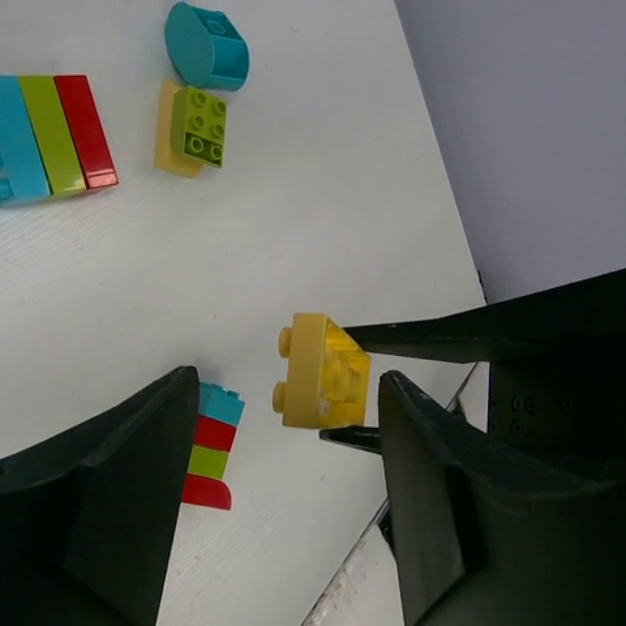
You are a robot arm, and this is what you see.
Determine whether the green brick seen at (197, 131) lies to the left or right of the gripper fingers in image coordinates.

left

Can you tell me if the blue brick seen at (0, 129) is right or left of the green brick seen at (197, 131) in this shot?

left

